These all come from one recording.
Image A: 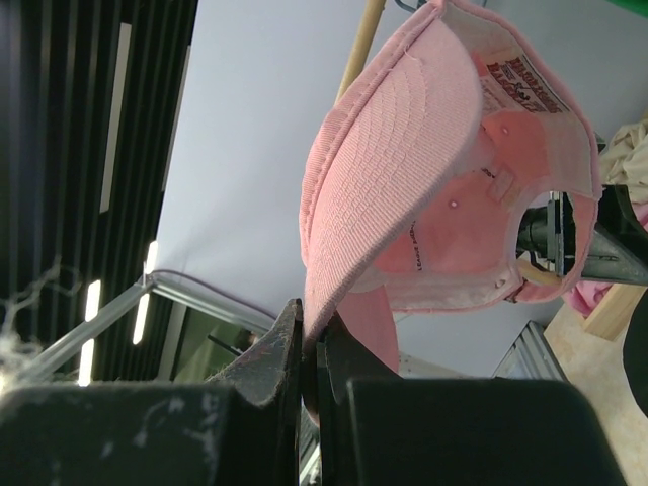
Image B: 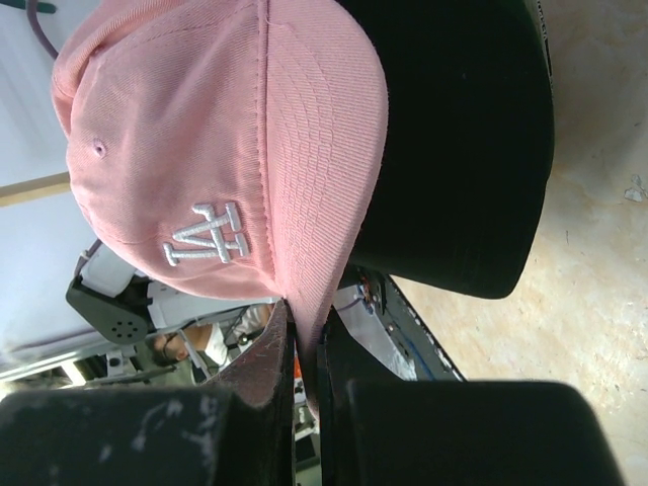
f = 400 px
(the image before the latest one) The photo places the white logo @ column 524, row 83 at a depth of 18 cm.
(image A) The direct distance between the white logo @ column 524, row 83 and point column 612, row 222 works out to 33 cm.
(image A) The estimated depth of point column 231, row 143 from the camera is 89 cm.
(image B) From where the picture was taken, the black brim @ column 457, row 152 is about 16 cm away.
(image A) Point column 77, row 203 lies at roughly 232 cm from the camera.
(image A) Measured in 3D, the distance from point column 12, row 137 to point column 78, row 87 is 43 cm.
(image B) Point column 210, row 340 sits 103 cm from the camera.
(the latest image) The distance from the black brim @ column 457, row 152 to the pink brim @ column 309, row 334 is 10 cm.
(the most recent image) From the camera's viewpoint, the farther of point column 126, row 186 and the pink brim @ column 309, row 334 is point column 126, row 186.
